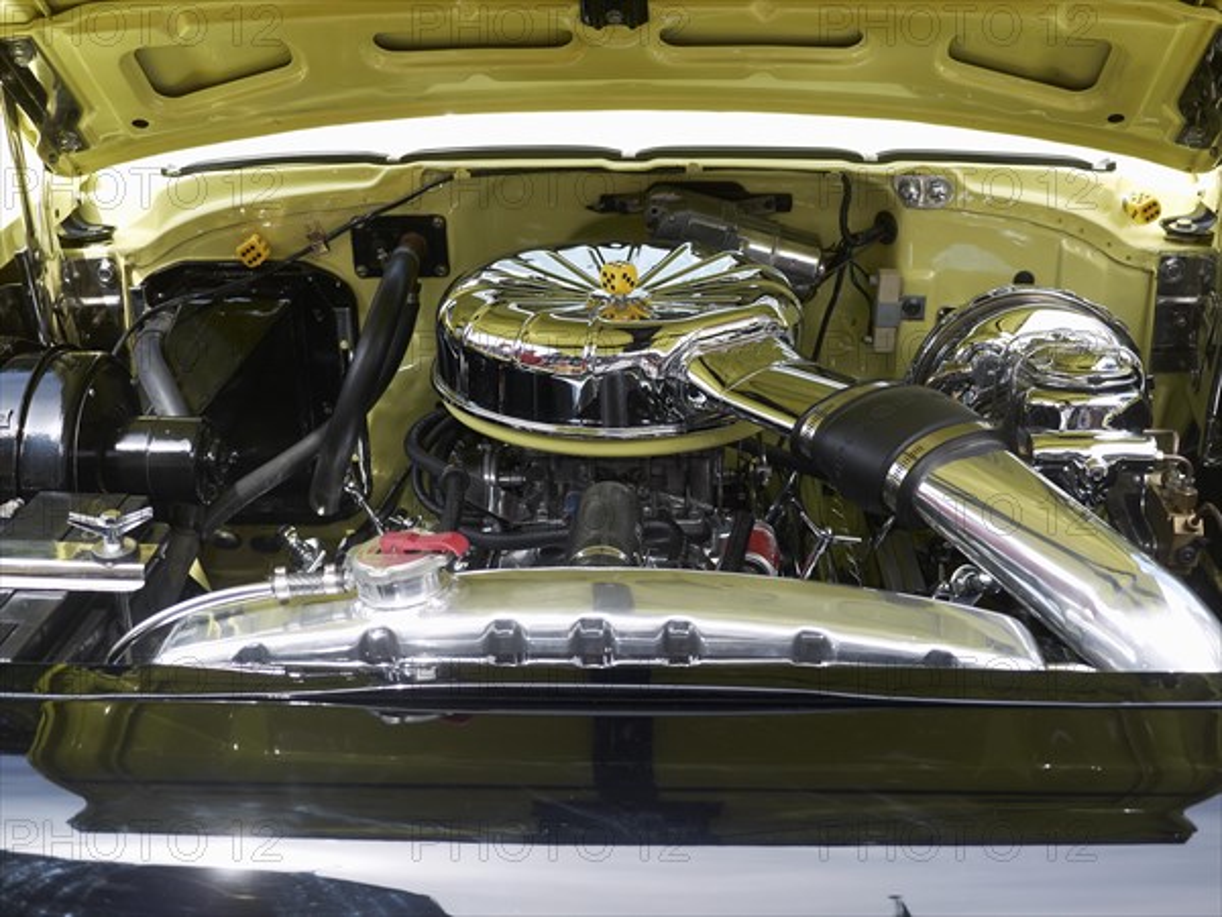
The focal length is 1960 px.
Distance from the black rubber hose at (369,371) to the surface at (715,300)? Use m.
0.36
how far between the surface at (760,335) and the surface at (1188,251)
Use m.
0.54
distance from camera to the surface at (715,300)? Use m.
1.92
